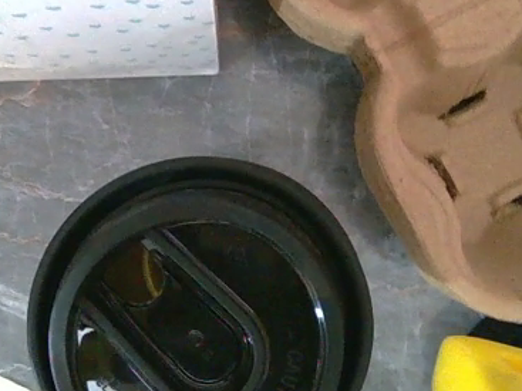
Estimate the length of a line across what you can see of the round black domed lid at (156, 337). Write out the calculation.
Actual span ≈ 8.5 cm
Edges: (37, 371), (365, 280)
Apparent span = √((365 - 37)² + (371 - 280)²) = 340 px
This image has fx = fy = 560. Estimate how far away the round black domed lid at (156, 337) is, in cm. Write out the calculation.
Distance from the camera = focal length · actual span / apparent span = 560 · 8.5 / 340 = 14.0 cm
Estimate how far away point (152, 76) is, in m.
0.254
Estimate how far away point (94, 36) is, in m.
0.170
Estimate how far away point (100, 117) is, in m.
0.259
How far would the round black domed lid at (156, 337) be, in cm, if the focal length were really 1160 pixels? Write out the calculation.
Distance from the camera = focal length · actual span / apparent span = 1160 · 8.5 / 340 = 29.0 cm
